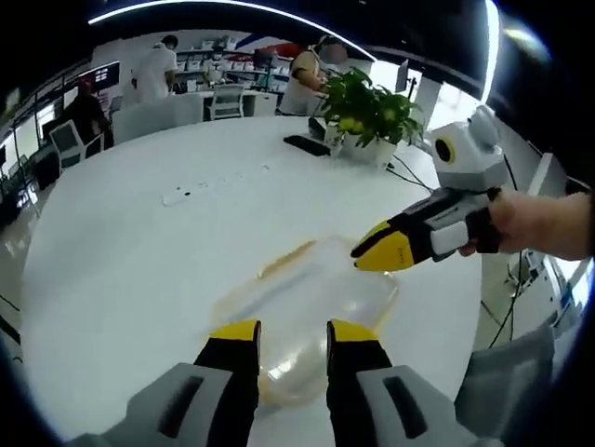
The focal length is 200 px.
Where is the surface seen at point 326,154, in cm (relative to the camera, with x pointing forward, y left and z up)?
(62.1, -10.8, 25.5)

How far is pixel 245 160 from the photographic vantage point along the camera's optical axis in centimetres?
48.6

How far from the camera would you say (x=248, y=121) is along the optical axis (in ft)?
2.733

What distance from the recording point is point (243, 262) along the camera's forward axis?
25.7 cm

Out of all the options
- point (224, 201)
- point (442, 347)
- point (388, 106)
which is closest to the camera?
point (442, 347)

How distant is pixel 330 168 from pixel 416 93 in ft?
13.923

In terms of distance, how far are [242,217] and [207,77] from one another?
14.747 feet

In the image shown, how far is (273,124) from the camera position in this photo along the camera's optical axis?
836mm

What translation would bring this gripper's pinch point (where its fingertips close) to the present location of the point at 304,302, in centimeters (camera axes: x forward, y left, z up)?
(10.6, -1.5, -3.8)

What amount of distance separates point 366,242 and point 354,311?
0.103m

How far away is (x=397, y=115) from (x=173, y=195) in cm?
64.3

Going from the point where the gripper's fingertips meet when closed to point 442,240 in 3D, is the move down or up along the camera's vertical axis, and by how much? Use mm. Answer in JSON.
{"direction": "up", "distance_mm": 43}

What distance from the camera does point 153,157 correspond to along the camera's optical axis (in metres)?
0.444

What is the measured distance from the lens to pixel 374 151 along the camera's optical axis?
581mm

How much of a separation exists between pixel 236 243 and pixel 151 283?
0.454ft

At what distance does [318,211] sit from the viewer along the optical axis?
0.370m

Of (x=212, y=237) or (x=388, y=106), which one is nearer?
(x=212, y=237)

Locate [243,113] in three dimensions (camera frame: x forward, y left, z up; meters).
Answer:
(2.665, 0.818, 1.860)

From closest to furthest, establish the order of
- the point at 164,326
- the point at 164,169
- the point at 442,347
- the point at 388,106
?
the point at 164,326 → the point at 442,347 → the point at 164,169 → the point at 388,106

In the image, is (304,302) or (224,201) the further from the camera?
(224,201)

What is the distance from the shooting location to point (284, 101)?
52.18 inches

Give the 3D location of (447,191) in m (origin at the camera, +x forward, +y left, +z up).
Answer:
(0.157, -0.160, 0.041)

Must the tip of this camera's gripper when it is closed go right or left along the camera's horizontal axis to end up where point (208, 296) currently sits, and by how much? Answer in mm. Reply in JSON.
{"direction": "left", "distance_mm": 100}

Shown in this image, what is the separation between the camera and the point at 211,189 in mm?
366

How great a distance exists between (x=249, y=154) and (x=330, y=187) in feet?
0.828

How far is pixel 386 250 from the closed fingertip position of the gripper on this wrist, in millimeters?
82
